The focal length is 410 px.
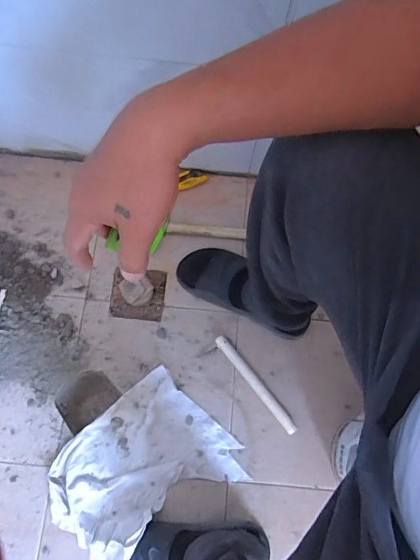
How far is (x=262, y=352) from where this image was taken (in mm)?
786

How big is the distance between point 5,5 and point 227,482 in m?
0.805

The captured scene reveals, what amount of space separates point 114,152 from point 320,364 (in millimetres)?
629

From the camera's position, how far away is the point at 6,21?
22.60 inches

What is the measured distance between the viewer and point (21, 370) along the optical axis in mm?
760

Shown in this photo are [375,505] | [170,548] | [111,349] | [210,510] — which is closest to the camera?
[375,505]

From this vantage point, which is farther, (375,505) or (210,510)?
(210,510)

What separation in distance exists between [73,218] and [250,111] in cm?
15.0

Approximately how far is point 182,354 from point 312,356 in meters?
0.249

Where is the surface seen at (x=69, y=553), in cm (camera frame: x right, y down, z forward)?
(-23.3, 45.3, 67.8)

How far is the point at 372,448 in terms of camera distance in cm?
37.4

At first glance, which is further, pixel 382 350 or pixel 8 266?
pixel 8 266

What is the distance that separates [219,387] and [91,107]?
1.809 ft

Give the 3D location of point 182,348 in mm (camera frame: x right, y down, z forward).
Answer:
(-52, 131, 782)

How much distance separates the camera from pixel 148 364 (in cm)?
77.4

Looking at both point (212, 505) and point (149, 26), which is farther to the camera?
point (212, 505)

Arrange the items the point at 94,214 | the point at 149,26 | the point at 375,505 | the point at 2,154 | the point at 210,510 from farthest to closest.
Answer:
the point at 2,154, the point at 210,510, the point at 149,26, the point at 375,505, the point at 94,214

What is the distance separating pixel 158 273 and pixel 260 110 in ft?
1.890

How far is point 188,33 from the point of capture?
0.577m

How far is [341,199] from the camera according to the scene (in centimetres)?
34.1

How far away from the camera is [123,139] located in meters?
0.279

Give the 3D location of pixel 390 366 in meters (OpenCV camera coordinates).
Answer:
(0.165, 0.079, 0.374)

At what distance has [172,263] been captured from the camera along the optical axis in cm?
87.4
